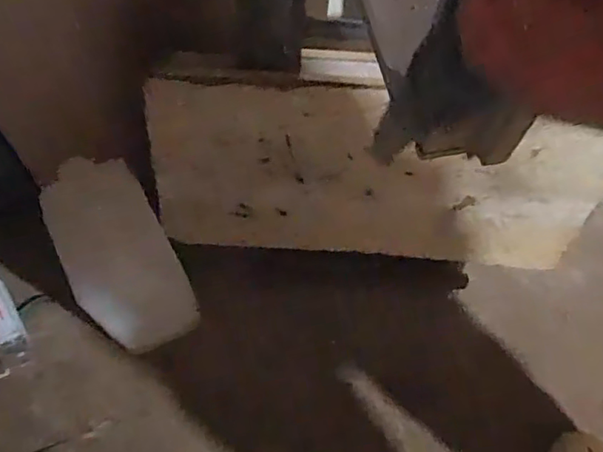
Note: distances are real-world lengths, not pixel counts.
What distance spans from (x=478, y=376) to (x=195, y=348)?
548 mm

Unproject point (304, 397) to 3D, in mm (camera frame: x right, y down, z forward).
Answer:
(5, 328, 1083)

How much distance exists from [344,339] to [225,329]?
0.767 ft

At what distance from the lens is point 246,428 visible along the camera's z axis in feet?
3.43

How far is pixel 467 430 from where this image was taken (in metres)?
1.07

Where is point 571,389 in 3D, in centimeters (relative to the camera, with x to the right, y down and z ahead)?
(52.4, 31.9, 113.4)

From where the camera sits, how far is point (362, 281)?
1.14 metres

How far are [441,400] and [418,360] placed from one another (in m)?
0.08

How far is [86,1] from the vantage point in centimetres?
76.8

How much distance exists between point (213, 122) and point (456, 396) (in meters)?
0.69

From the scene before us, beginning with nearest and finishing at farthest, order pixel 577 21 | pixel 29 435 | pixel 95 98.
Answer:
pixel 577 21 → pixel 95 98 → pixel 29 435

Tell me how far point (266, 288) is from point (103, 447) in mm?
415

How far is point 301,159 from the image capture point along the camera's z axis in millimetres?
873

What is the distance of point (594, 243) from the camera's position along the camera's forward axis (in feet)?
4.06

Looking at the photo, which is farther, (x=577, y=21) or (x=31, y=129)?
(x=31, y=129)

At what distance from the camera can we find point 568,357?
1.16 metres

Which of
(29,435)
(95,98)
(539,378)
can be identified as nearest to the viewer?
(95,98)

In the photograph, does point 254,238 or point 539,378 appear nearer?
point 254,238

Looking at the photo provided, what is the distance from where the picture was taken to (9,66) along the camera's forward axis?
0.81 metres

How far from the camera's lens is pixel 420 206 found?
37.47 inches

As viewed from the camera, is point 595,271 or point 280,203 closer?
point 280,203

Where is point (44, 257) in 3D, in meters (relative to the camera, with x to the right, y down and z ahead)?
(-0.531, 0.065, 1.153)

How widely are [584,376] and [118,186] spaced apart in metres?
0.95
